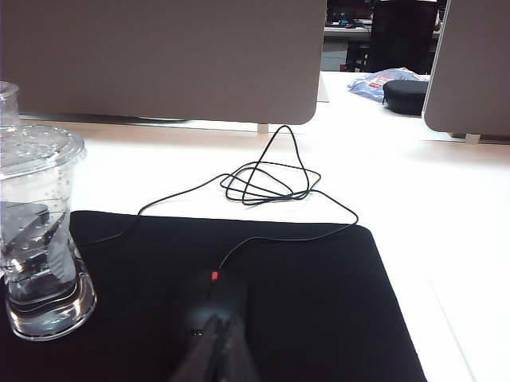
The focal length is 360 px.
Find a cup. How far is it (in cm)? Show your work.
Location: (50, 294)
Edges: (36, 125), (52, 338)
Apparent size = √((52 − 36)² + (338 − 125)²) = 214 px
Real size ≈ 15.8 cm
Distance from the camera = focal length × real size ÷ apparent size = 360 × 15.8 ÷ 214 = 26.6 cm
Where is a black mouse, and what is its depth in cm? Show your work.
Location: (211, 292)
Edges: (170, 307), (245, 307)
Apparent size = 245 − 170 = 75 px
Real size ≈ 5.7 cm
Distance from the camera = focal length × real size ÷ apparent size = 360 × 5.7 ÷ 75 = 27.4 cm
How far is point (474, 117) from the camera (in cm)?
68.1
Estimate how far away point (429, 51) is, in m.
3.069
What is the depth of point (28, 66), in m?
0.709
